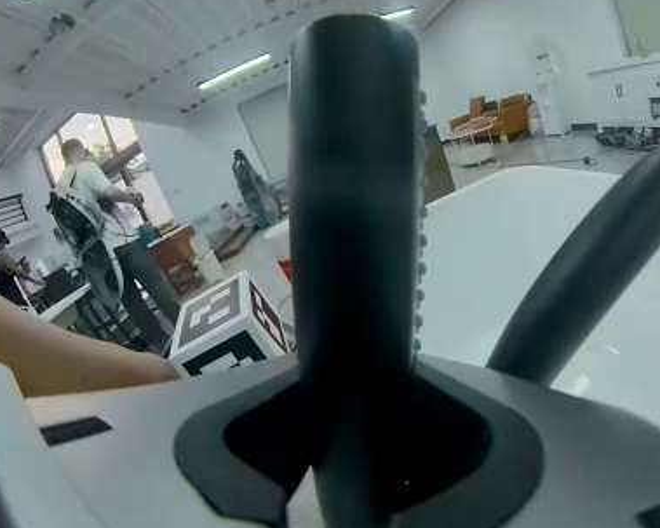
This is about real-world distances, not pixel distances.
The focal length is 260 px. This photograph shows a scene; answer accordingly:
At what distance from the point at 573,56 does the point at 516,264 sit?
3.42 m

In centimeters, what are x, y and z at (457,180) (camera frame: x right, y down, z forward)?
(143.2, -93.2, 265.7)

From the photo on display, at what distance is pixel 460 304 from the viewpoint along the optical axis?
2.673 ft

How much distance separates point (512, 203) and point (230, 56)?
4603 mm

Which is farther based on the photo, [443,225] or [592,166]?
[592,166]

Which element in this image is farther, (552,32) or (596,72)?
(552,32)

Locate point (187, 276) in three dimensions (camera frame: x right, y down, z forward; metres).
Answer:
(-1.886, 0.193, 3.377)

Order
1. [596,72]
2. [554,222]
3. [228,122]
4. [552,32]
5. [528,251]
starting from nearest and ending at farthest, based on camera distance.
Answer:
[554,222]
[528,251]
[596,72]
[552,32]
[228,122]

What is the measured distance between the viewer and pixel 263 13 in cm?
249.1

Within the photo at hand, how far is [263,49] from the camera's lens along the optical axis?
3.55 metres

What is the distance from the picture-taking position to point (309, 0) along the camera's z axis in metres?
2.51

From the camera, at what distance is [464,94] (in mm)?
4087

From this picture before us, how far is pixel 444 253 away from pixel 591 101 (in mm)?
3464

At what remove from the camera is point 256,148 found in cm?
536.4

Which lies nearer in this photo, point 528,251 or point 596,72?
point 528,251

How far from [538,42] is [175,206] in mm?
7444

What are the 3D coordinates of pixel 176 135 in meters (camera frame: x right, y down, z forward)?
(-3.475, -2.709, 5.100)

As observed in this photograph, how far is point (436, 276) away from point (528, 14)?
13.263 feet

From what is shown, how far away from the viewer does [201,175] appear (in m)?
5.48

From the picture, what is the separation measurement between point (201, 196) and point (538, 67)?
6678 millimetres

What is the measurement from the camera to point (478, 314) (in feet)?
2.68

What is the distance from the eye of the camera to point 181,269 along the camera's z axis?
3344 mm

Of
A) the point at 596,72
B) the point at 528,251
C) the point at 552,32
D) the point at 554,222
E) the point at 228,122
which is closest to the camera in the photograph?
the point at 554,222
